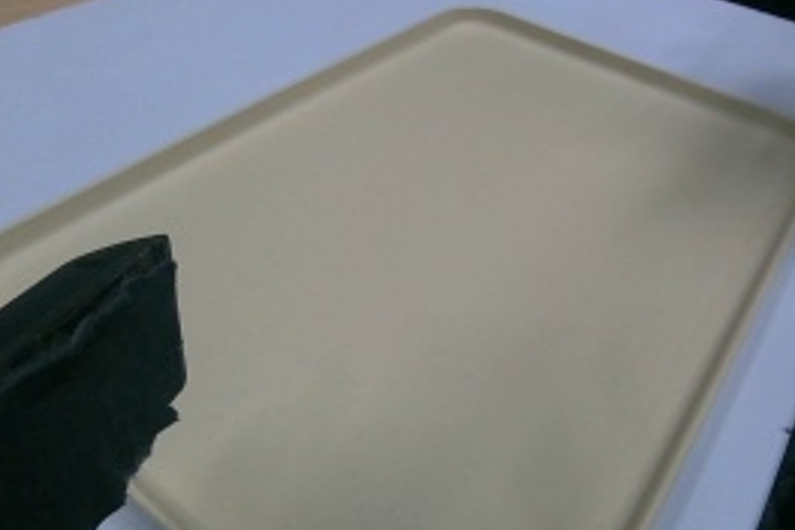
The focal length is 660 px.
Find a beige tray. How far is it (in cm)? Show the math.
Location: (477, 227)
Endpoints: (133, 169), (684, 442)
Apparent size = √((684 − 133)² + (442 − 169)²) = 615 px
Real size ≈ 26.4 cm
Distance from the camera = focal length × real size / apparent size = 660 × 26.4 / 615 = 28.3 cm
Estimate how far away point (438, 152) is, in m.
0.352
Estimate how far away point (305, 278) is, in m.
0.275
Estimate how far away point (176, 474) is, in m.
0.207
